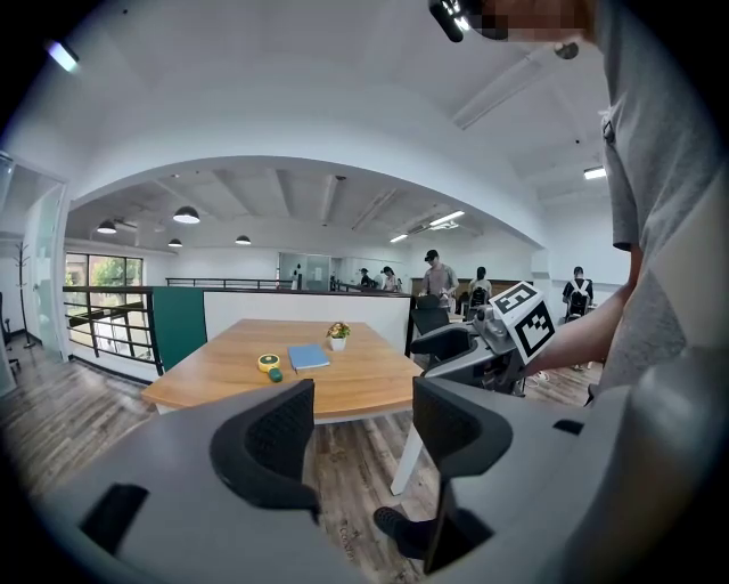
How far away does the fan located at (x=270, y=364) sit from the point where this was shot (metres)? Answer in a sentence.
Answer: The fan located at (x=270, y=364) has a depth from the camera of 0.552 m.
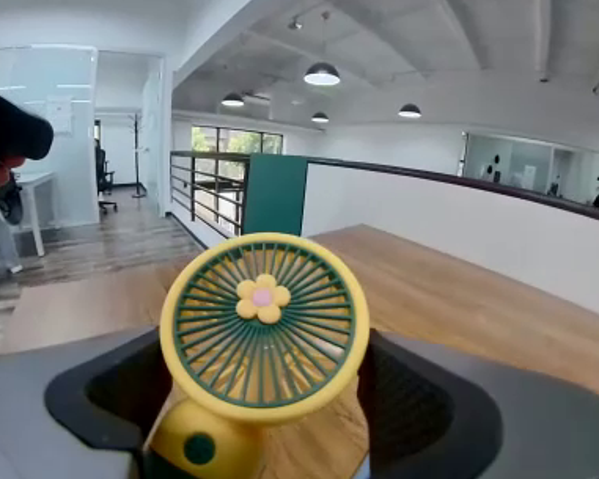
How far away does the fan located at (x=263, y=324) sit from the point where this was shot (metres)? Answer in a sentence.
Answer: The fan located at (x=263, y=324) has a depth from the camera of 0.099 m.
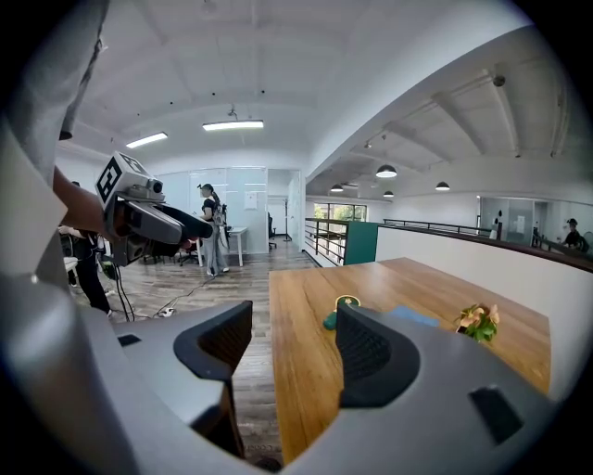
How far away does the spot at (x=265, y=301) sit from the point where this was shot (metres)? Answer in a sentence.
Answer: The spot at (x=265, y=301) has a depth from the camera of 1.683 m.
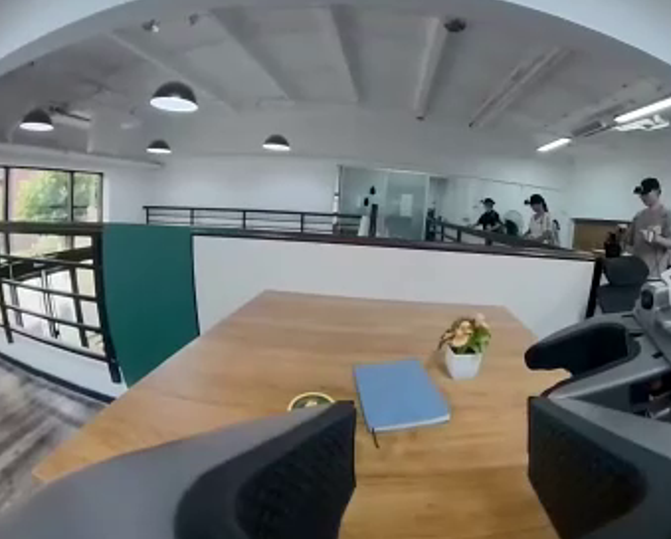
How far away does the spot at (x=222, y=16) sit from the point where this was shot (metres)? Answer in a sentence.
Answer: The spot at (x=222, y=16) has a depth from the camera of 3.321 m.
